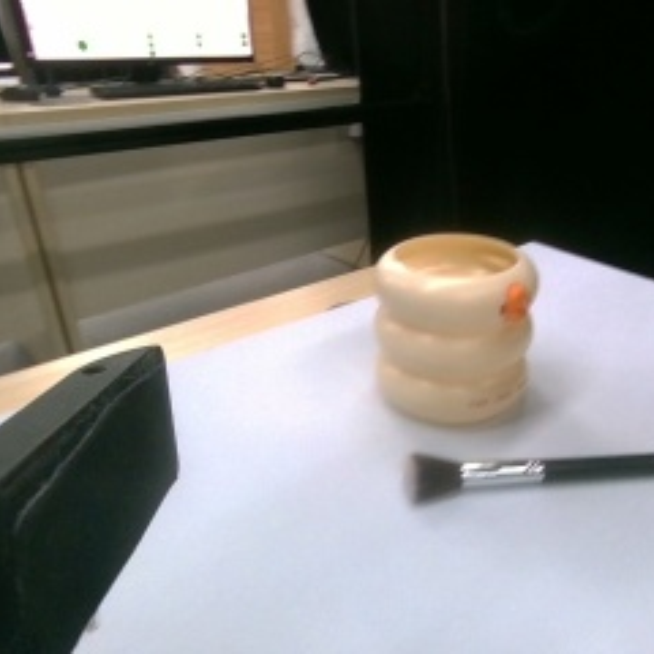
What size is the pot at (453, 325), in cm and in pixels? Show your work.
True size ≈ 12.9 cm
Edge pixels: (449, 424), (458, 233)
Apparent size = √((458 - 449)² + (424 - 233)²) = 191 px
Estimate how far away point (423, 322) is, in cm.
34.4
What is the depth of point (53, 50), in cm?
149.0
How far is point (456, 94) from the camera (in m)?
1.480
